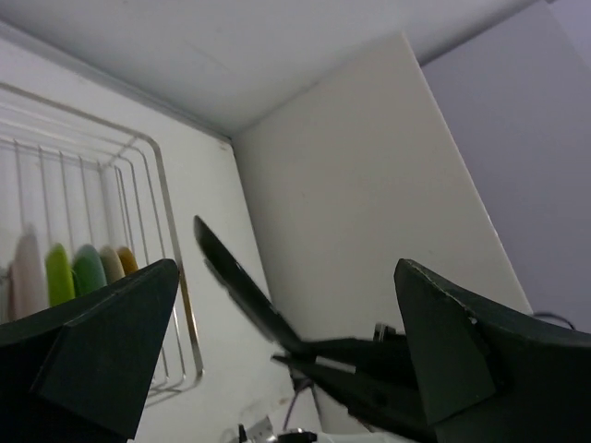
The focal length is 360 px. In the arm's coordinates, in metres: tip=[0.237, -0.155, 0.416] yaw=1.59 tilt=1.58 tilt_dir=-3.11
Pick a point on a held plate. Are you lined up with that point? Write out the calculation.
Held plate: at (235, 281)
Going straight down, the gripper lands: left of the picture
Offset right in the picture ≈ 0.050 m
Offset up in the picture ≈ 0.042 m
Picture right, in the arm's axes = (cos(yaw), sin(yaw)) = (cos(1.59), sin(1.59)) = (-0.019, 1.000)
Picture up, in the arm's axes = (-sin(yaw), cos(yaw)) = (-1.000, -0.019)
Move = offset right × picture right + offset up × picture up = 0.050 × (-0.019, 1.000) + 0.042 × (-1.000, -0.019) = (-0.043, 0.049) m
Target = tip + move = (0.237, -0.155) + (-0.043, 0.049) = (0.194, -0.106) m
Distance to move = √((-0.043)² + 0.049²) = 0.065 m
Lined up (within 0.02 m)? 0.065 ≥ 0.02, so no
